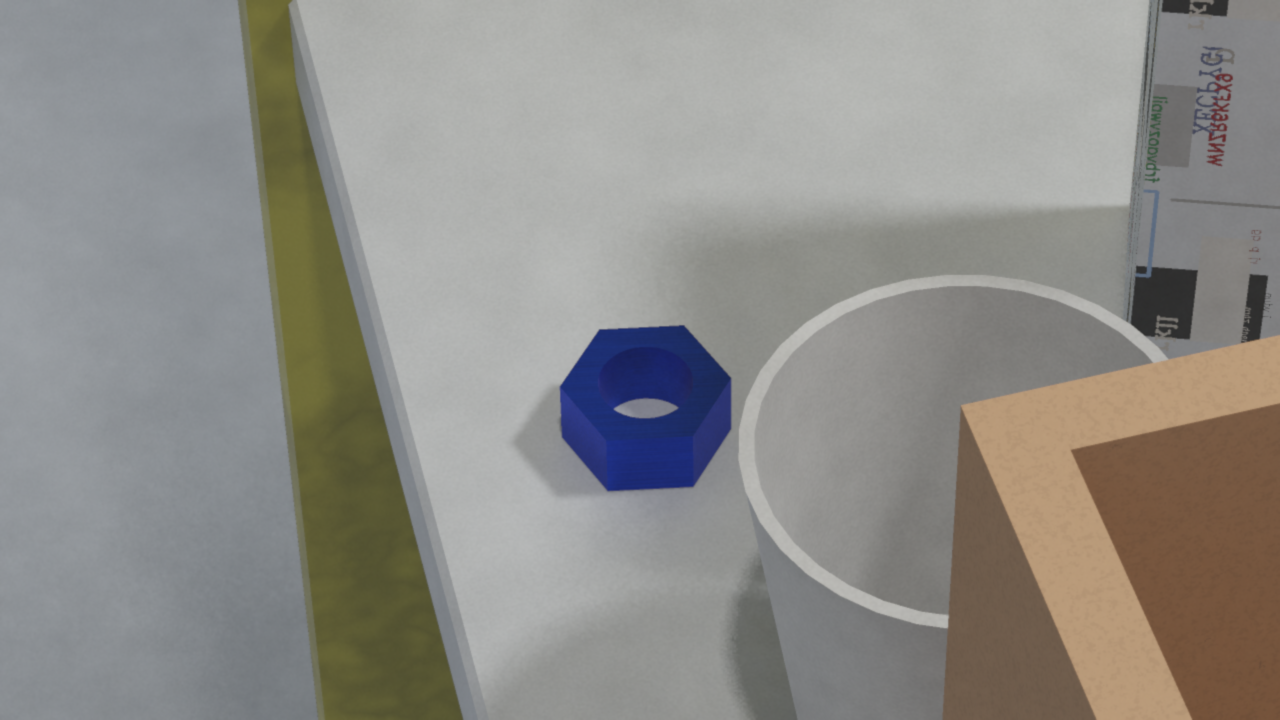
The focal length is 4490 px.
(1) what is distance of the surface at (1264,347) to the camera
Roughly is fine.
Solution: The depth is 70 centimeters.
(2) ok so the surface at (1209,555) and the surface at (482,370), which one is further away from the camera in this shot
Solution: The surface at (482,370) sits farther back.
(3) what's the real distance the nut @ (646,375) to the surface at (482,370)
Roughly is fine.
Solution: ~4 centimeters
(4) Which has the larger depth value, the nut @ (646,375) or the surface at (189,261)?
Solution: The more distant is the surface at (189,261).
